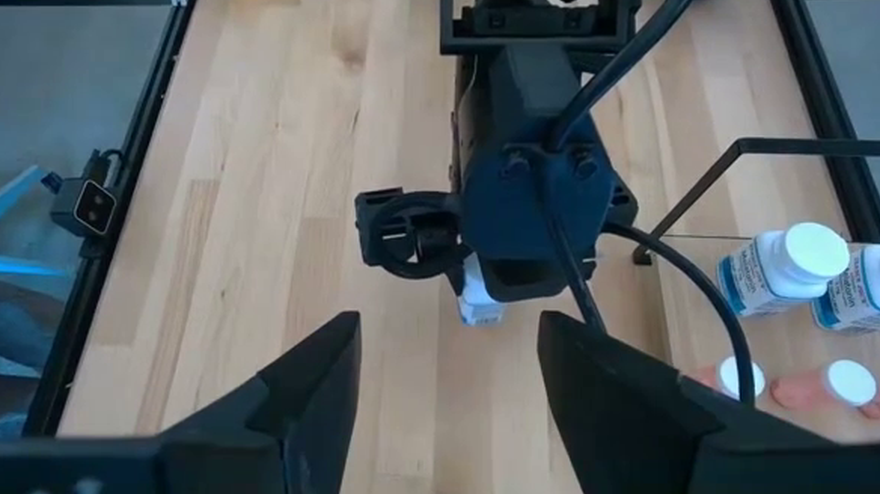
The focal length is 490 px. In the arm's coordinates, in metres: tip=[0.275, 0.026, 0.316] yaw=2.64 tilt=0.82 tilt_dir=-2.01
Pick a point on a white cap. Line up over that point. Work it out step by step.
White cap: at (849, 378)
Where the gripper would land: (439, 441)
Error right in the image ≈ 0.258 m
Error up in the image ≈ 0.026 m
Image right, in the arm's axes = (cos(yaw), sin(yaw)) = (cos(2.64), sin(2.64)) = (-0.877, 0.481)
Image up, in the arm's axes = (-sin(yaw), cos(yaw)) = (-0.481, -0.877)
Move = error right × image right + error up × image up = 0.258 × (-0.877, 0.481) + 0.026 × (-0.481, -0.877) = (-0.239, 0.101) m
New position = tip + move = (0.275, 0.026) + (-0.239, 0.101) = (0.036, 0.127) m
Length of the move = √((-0.239)² + 0.101²) = 0.259 m
Lined up before moving (within 0.02 m)? 0.259 ≥ 0.02, so no
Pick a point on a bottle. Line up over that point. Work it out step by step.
Bottle: at (775, 276)
Where the gripper would land: (439, 441)
Error right in the image ≈ 0.237 m
Error up in the image ≈ 0.097 m
Image right, in the arm's axes = (cos(yaw), sin(yaw)) = (cos(2.64), sin(2.64)) = (-0.877, 0.481)
Image up, in the arm's axes = (-sin(yaw), cos(yaw)) = (-0.481, -0.877)
Move = error right × image right + error up × image up = 0.237 × (-0.877, 0.481) + 0.097 × (-0.481, -0.877) = (-0.255, 0.029) m
New position = tip + move = (0.275, 0.026) + (-0.255, 0.029) = (0.020, 0.055) m
Length of the move = √((-0.255)² + 0.029²) = 0.257 m
Lined up before moving (within 0.02 m)? 0.257 ≥ 0.02, so no
